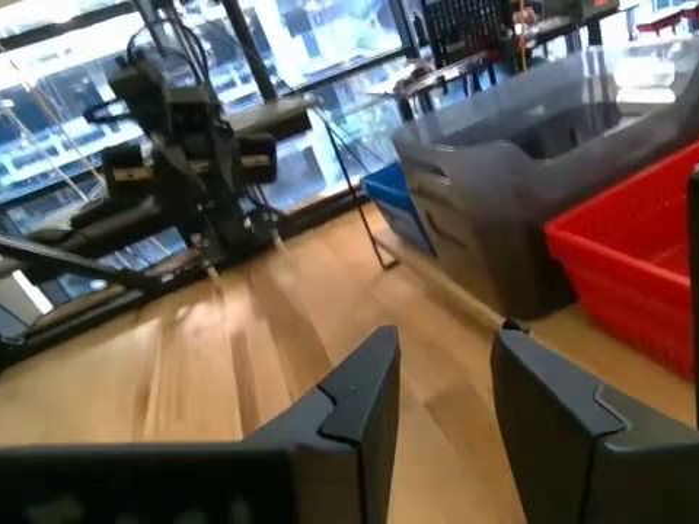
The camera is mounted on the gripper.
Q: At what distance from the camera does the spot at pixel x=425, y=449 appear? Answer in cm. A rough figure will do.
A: 30 cm.
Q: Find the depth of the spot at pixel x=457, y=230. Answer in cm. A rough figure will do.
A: 31 cm.
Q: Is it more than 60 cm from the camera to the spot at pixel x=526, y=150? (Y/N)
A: N.
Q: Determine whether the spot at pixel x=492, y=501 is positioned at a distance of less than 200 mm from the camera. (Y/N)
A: N.
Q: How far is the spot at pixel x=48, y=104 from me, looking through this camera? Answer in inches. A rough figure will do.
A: 127 in.
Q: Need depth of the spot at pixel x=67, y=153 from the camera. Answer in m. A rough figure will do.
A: 3.37 m.
